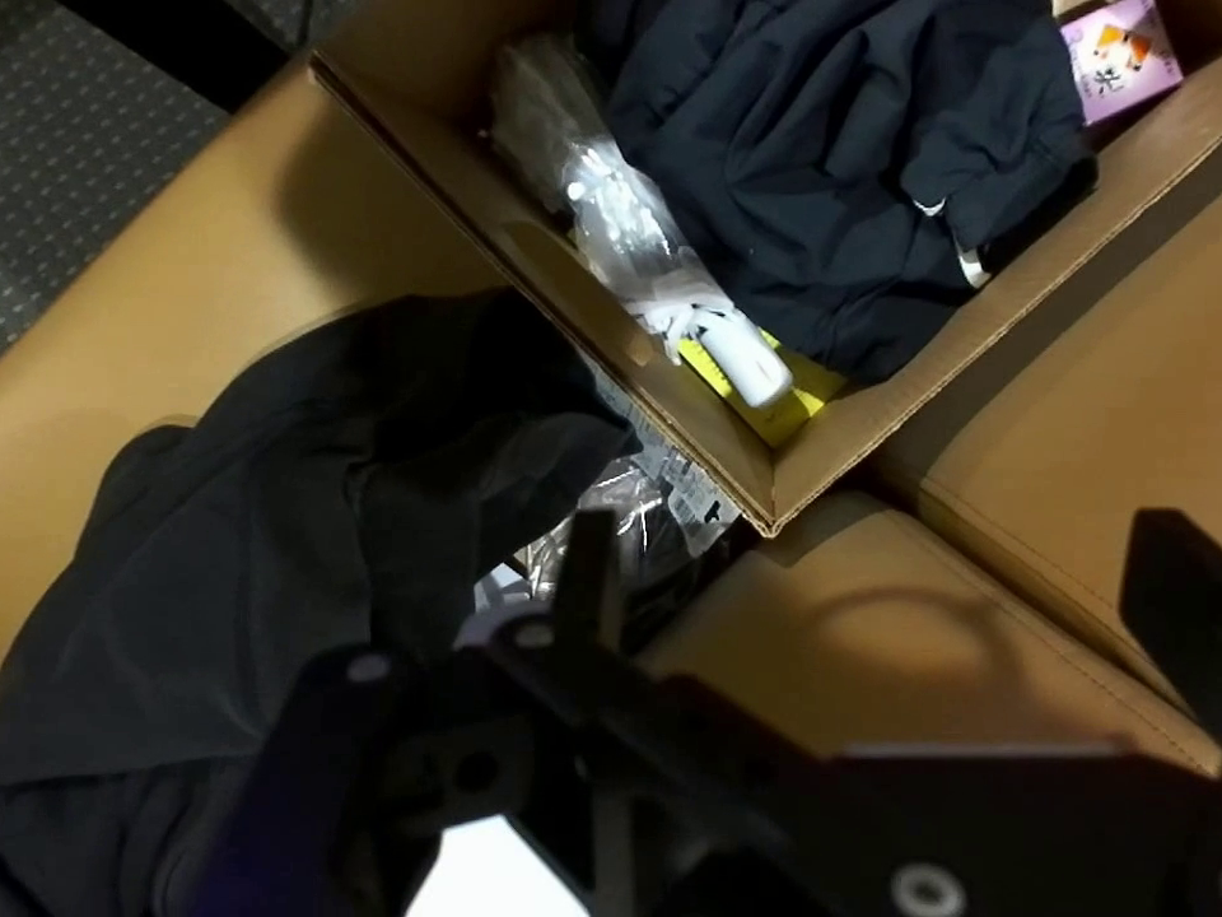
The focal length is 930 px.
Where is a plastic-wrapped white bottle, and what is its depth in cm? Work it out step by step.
Location: (742, 358)
Edges: (502, 51), (701, 346)
Size in pixels = sqrt((701 - 502)^2 + (346 - 51)^2) = 356 px
True size: about 19.3 cm
Depth = focal length * true size / size in pixels = 930 * 19.3 / 356 = 50.4 cm
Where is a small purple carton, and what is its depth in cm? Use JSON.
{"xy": [1116, 59], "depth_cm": 48.5}
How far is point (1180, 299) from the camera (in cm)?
42.1
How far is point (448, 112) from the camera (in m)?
0.536
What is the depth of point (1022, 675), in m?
0.343
